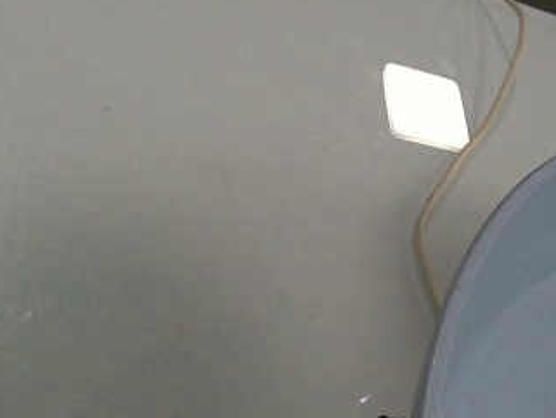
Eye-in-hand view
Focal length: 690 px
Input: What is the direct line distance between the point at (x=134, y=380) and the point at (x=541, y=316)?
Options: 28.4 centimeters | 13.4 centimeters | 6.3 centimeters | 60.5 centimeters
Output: 28.4 centimeters
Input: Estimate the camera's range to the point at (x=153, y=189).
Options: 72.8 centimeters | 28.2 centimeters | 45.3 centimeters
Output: 45.3 centimeters
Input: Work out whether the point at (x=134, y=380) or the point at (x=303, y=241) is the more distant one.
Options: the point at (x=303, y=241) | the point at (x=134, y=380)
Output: the point at (x=303, y=241)
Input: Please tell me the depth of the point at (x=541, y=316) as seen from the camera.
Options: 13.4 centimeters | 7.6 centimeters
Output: 13.4 centimeters
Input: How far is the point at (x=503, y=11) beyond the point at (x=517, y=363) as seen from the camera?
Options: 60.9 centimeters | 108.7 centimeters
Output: 60.9 centimeters
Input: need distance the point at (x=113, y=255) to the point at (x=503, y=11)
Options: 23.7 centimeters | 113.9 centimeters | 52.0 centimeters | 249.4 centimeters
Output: 52.0 centimeters
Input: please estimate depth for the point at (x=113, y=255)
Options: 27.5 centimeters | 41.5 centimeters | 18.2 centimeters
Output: 41.5 centimeters
